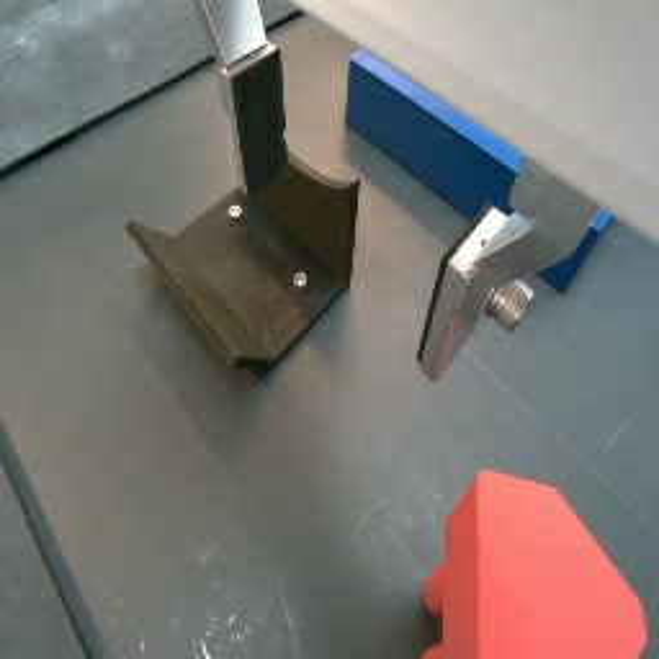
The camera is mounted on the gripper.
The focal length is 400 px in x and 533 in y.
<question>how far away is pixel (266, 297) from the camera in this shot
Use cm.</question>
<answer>About 28.8 cm.</answer>
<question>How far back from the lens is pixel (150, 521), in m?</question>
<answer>Roughly 0.226 m.</answer>
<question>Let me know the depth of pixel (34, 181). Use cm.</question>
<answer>The depth is 35.0 cm.</answer>
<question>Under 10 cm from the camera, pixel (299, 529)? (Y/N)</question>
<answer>N.</answer>
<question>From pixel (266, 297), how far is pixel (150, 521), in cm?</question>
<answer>About 13.0 cm.</answer>
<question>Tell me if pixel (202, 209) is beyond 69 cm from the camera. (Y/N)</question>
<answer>N.</answer>
